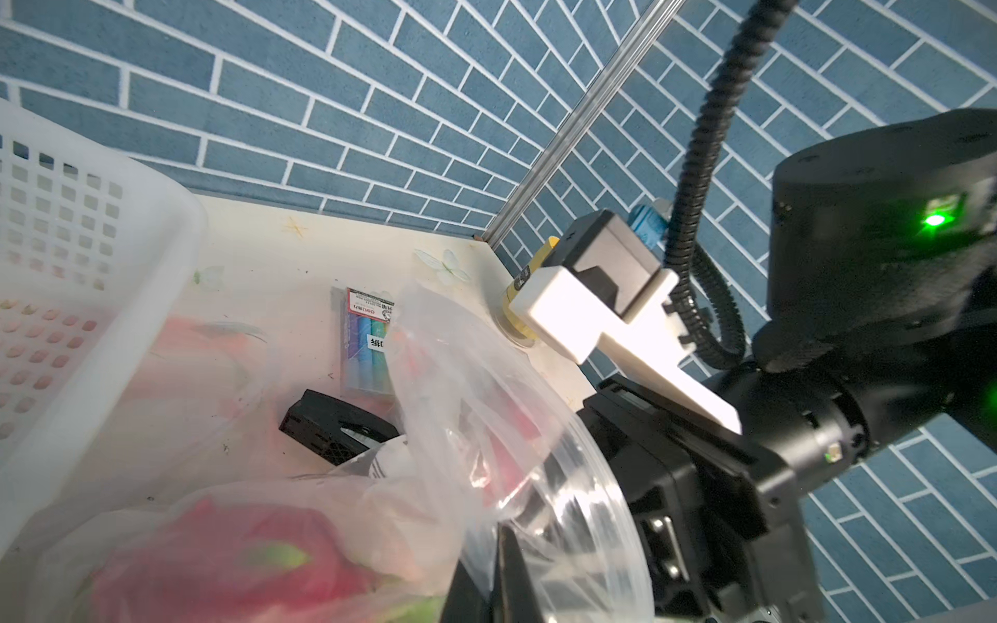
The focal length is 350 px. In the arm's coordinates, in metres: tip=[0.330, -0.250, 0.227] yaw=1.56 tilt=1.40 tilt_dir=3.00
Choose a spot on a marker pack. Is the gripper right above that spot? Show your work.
Marker pack: pixel (367, 346)
Going straight down, the gripper lands: below the picture
Gap right in the picture: about -0.016 m
Gap up in the picture: about 0.245 m
Picture right, in the arm's axes = (cos(yaw), sin(yaw)) = (cos(1.56), sin(1.56)) = (0.011, 1.000)
Picture up, in the arm's axes = (-sin(yaw), cos(yaw)) = (-1.000, 0.011)
Move = gap right * picture right + gap up * picture up = -0.016 * (0.011, 1.000) + 0.245 * (-1.000, 0.011) = (-0.245, -0.013) m
Goal = tip + move = (0.330, -0.250) + (-0.245, -0.013) = (0.085, -0.263) m
Distance to move = sqrt((-0.245)^2 + (-0.013)^2) = 0.245 m
Lined up (within 0.02 m)? 0.245 >= 0.02, so no
